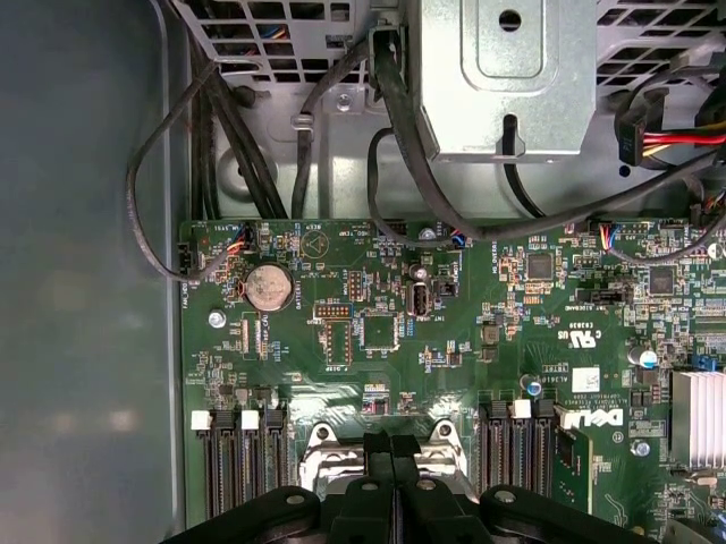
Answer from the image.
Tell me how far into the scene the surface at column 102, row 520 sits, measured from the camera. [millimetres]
139 mm.

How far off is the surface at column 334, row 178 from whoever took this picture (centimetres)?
22 cm.

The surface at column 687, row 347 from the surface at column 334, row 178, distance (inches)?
7 in.

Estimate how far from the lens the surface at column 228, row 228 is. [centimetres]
20 cm.

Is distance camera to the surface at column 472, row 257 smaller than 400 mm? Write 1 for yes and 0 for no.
1

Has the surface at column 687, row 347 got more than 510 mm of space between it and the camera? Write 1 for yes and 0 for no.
0

